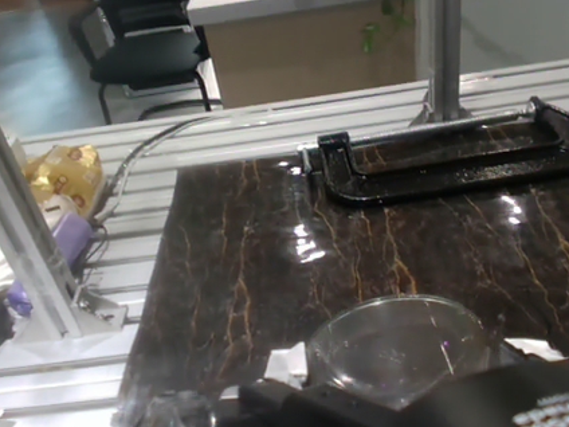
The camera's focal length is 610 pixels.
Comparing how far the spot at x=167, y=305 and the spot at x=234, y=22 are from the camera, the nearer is the spot at x=167, y=305.
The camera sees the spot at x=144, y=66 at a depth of 2609 millimeters.
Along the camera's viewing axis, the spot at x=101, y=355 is 520 millimeters out.
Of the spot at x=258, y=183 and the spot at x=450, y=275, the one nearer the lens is the spot at x=450, y=275.
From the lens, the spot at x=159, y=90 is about 3232 millimeters away.
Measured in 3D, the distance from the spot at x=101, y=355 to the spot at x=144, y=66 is 2260 millimeters.
